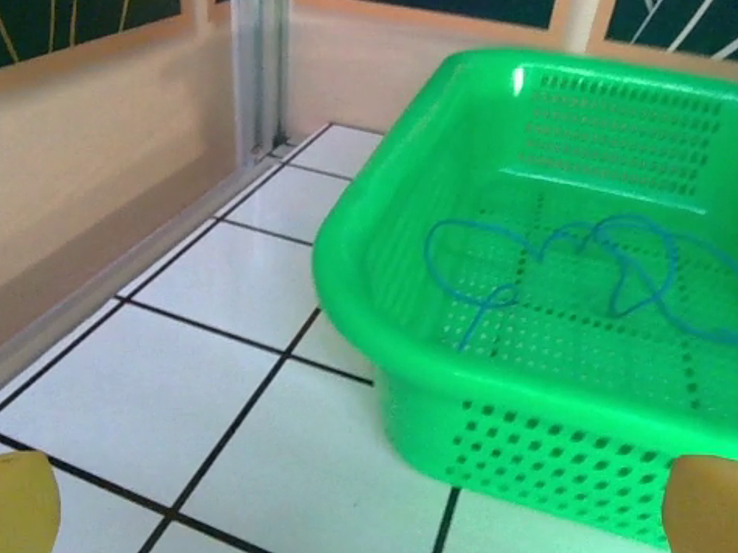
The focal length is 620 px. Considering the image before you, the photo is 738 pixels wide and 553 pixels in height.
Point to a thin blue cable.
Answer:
(656, 293)

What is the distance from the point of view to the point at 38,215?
36.7 cm

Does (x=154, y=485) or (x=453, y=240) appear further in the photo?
(x=453, y=240)

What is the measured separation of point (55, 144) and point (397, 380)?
0.902 feet

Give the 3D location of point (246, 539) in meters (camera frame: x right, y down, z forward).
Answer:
(-0.046, 0.099, 0.232)

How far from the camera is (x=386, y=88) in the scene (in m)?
0.541

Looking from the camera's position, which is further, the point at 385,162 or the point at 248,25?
the point at 248,25

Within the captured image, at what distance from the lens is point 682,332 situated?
0.353m

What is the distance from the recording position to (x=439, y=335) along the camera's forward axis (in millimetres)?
331

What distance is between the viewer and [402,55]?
1.710ft

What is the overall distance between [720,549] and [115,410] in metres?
0.251

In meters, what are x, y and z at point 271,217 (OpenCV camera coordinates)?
(-0.068, -0.041, 0.428)

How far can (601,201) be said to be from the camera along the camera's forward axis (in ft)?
1.544

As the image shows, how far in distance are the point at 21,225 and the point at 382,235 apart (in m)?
0.231

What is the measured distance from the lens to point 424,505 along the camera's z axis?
9.87 inches

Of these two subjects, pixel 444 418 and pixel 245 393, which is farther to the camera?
pixel 245 393

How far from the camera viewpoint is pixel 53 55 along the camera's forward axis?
34.8 cm

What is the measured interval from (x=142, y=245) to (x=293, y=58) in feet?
0.843
